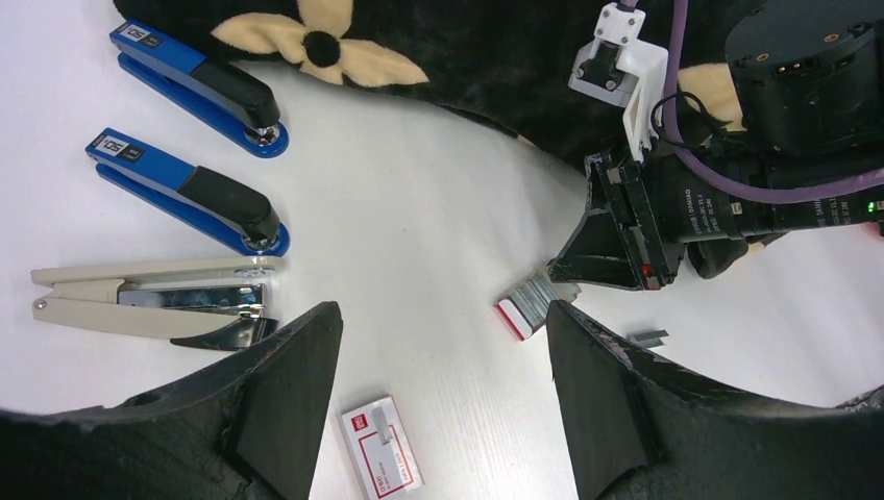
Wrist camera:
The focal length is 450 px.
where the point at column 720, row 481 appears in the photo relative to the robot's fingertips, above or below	below
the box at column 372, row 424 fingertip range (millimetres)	212
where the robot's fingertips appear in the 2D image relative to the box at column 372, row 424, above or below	above
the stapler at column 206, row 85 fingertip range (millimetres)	295
